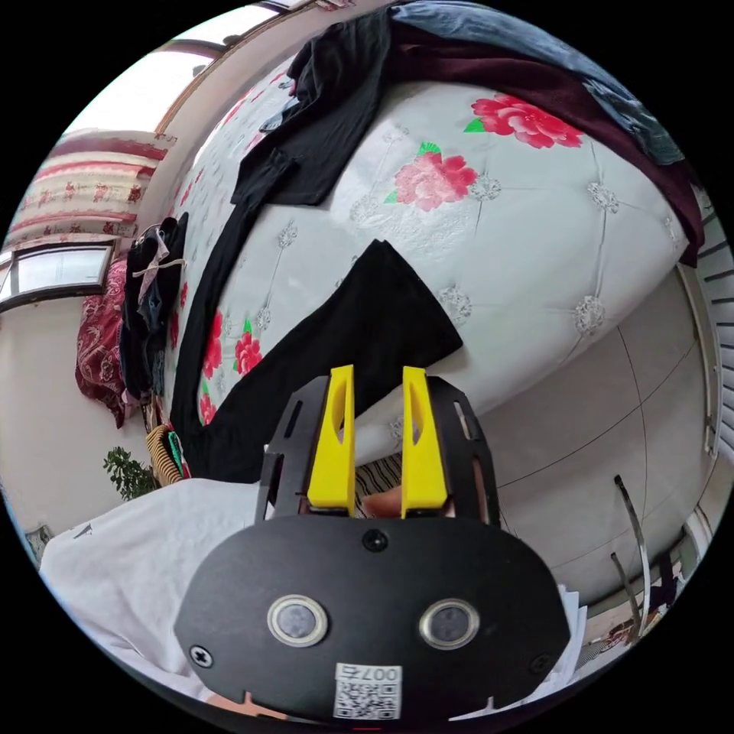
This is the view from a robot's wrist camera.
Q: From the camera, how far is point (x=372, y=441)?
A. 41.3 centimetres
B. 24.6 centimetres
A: B
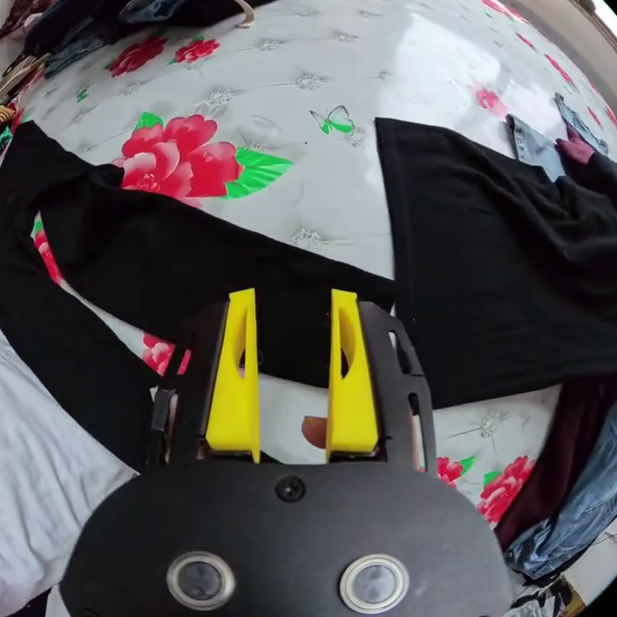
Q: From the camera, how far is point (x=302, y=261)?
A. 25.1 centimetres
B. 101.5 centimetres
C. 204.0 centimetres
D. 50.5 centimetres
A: A
